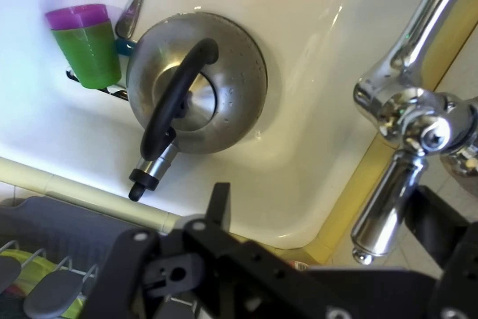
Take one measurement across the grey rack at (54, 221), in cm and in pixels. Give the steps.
Actual size: about 6.0 cm
Opposite edges: (46, 252), (60, 201)
Apparent size = sqrt((60 - 46)^2 + (252 - 201)^2) = 53 px
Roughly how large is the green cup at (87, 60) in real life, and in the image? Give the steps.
Actual size: about 8.4 cm
Opposite edges: (81, 28), (93, 88)
Apparent size = sqrt((93 - 81)^2 + (88 - 28)^2) = 61 px
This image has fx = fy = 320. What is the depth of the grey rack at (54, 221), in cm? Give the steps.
Depth = focal length * actual size / apparent size = 320 * 6.0 / 53 = 36.2 cm
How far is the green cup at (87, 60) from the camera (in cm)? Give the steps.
Depth = focal length * actual size / apparent size = 320 * 8.4 / 61 = 44.1 cm
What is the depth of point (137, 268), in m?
0.092
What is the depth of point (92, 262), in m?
0.378
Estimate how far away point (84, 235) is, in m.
0.388
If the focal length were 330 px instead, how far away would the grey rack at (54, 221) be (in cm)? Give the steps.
Depth = focal length * actual size / apparent size = 330 * 6.0 / 53 = 37.4 cm
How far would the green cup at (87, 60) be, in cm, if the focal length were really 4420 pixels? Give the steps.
Depth = focal length * actual size / apparent size = 4420 * 8.4 / 61 = 608.7 cm
